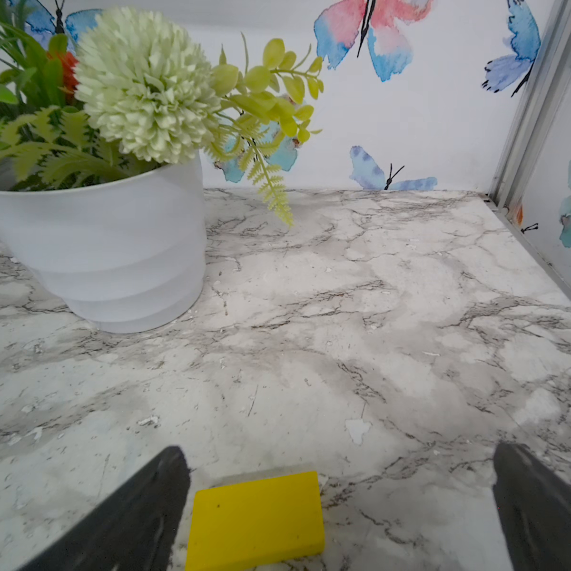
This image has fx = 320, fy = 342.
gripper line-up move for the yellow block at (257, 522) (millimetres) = left 37 / down 74
